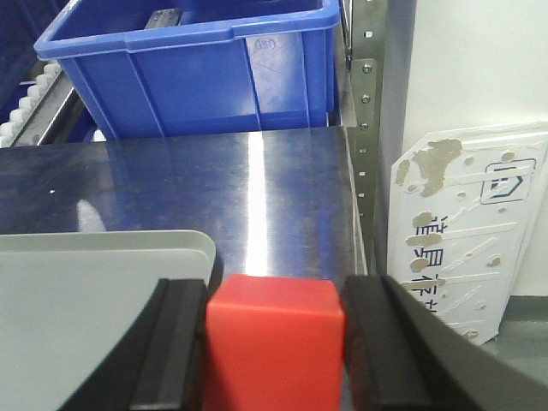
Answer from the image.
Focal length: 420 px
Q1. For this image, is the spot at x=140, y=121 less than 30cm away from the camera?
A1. No.

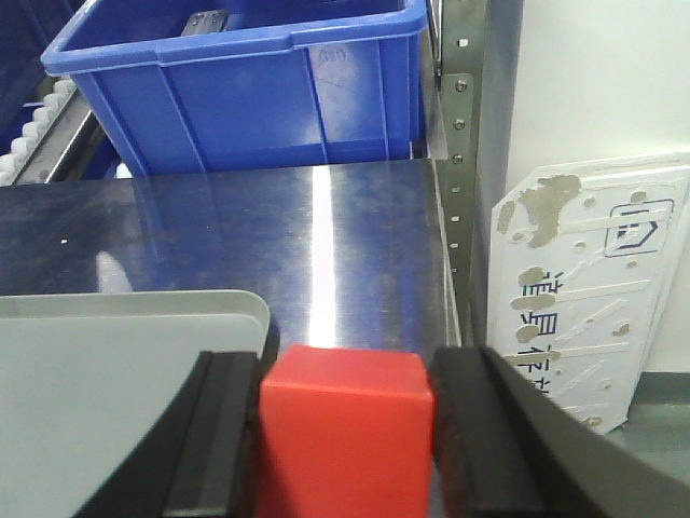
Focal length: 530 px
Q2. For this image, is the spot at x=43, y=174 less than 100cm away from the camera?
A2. Yes.

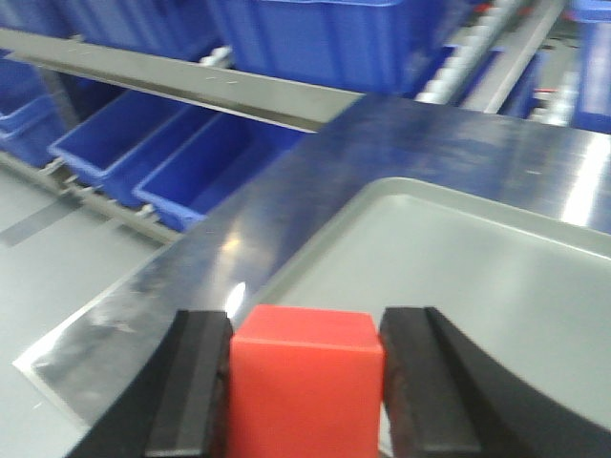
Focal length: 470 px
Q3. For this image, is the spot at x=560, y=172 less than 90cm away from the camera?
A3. Yes.

